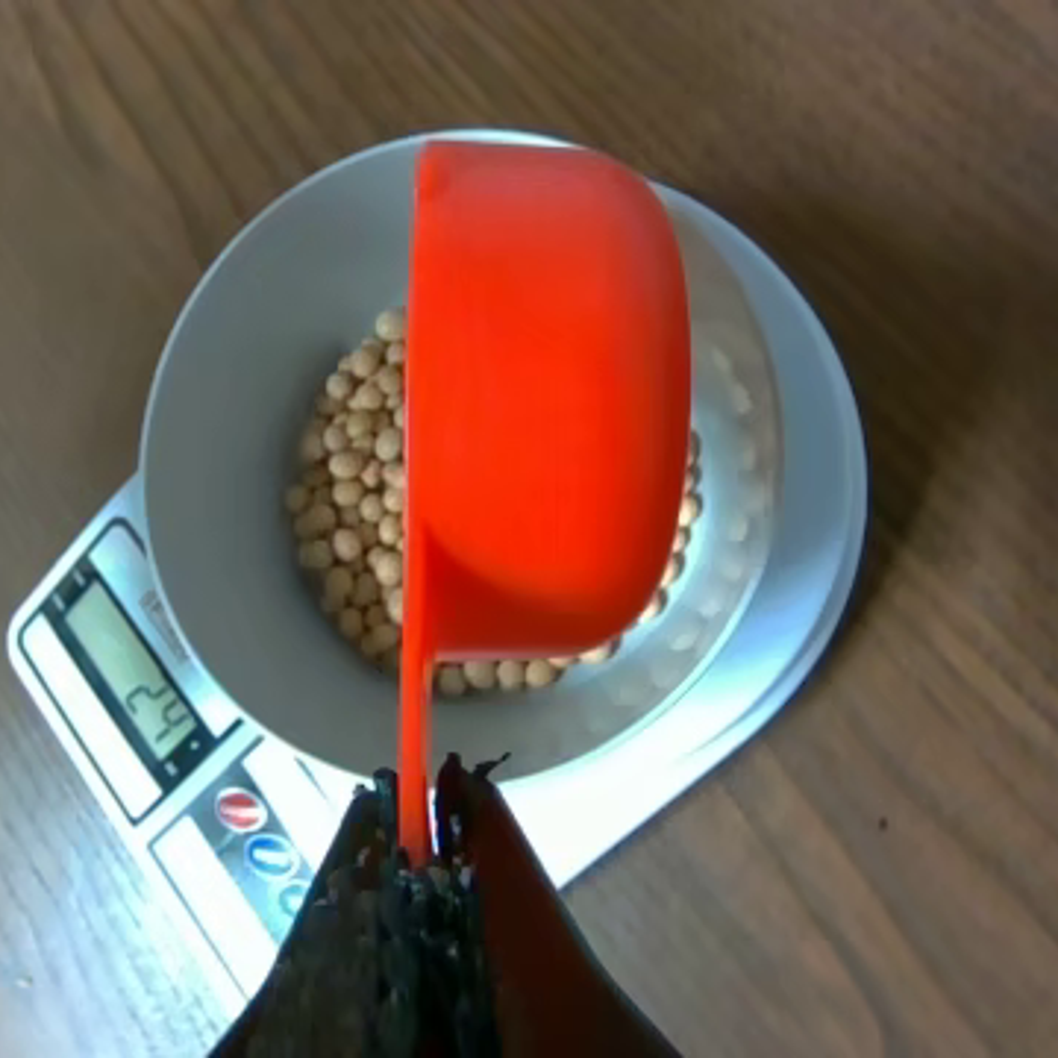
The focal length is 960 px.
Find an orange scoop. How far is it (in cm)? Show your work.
Pixel: (548, 307)
Edge pixels: (409, 501), (676, 507)
Size in the image = sqrt((676 - 409)^2 + (507 - 501)^2) = 267 px
Physical size ≈ 2.8 cm
Distance from the camera = focal length * physical size / size in the image = 960 * 2.8 / 267 = 10.1 cm
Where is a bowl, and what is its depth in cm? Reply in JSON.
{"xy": [301, 280], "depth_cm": 19.8}
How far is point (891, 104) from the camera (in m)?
0.228
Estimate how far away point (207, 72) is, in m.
0.294
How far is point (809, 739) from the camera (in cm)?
22.1
